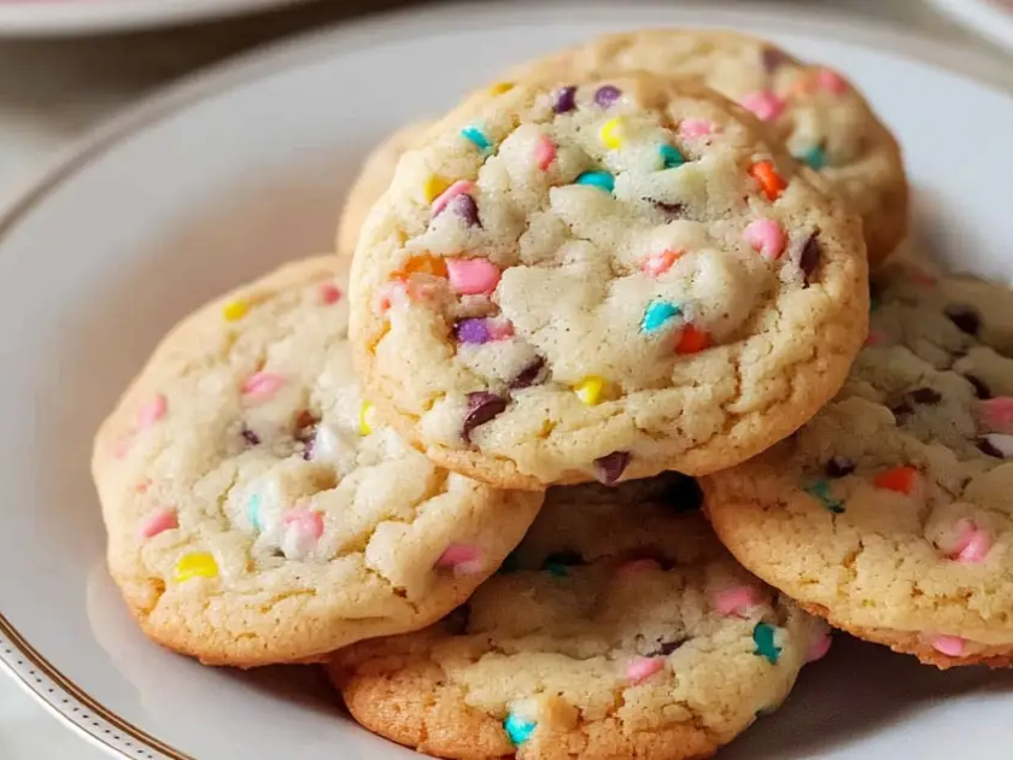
Depth estimate for the cookie near x=602, y=287, please.
[1] 30.1 cm
[2] 56.8 cm
[3] 15.9 cm
1
What is the true 3D distance from the cookie near x=602, y=287 to the surface at x=325, y=469?
[1] 3.2 cm
[2] 1.2 cm
[3] 1.9 cm
[4] 5.3 cm
4
Depth reading at the surface at x=625, y=637?
[1] 30.8 cm
[2] 19.7 cm
1
Find the distance between the surface at x=325, y=469 and the camera.
[1] 63.3 cm
[2] 31.6 cm
[3] 126.7 cm
[4] 253.7 cm
2
How far off is the surface at x=578, y=362 from the surface at x=625, y=637?
[1] 4.4 cm
[2] 2.3 cm
[3] 1.2 cm
[4] 8.5 cm
1
How much distance separates the camera from the surface at x=712, y=433?
[1] 20.1 cm
[2] 13.9 cm
[3] 28.9 cm
3
quick q: the surface at x=578, y=362 under 20 cm from the cam?
[1] No
[2] Yes
1
